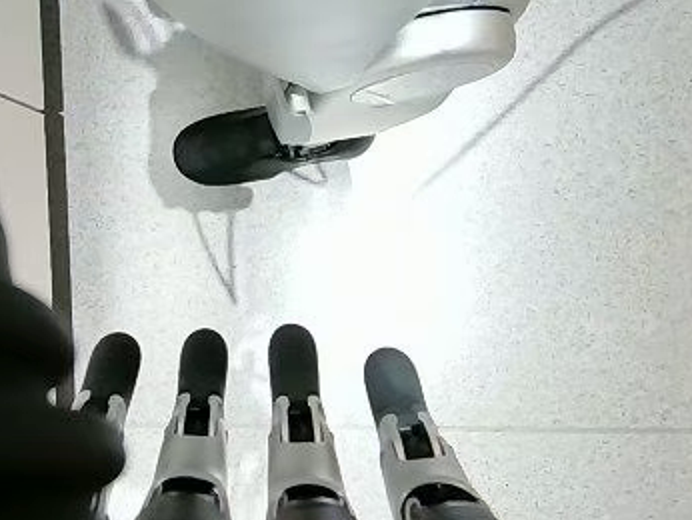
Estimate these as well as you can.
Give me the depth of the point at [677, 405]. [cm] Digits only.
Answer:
62.4
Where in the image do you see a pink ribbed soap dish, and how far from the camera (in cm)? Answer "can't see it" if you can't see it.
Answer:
can't see it
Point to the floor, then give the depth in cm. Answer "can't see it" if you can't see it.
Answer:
[669, 183], 61.3 cm
